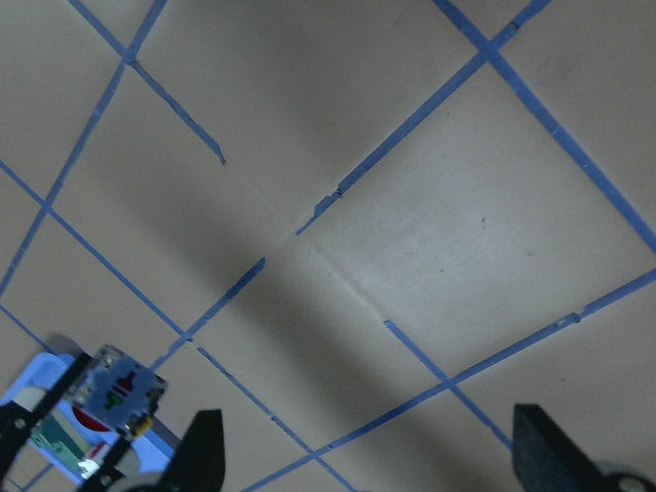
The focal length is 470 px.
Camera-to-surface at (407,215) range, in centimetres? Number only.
45.7

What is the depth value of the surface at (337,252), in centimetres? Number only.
49.9

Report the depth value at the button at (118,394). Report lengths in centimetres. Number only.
23.5

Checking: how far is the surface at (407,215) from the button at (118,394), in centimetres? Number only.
30.2

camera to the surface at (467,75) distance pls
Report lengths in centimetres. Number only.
38.7

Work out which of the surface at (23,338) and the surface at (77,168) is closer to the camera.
surface at (77,168)

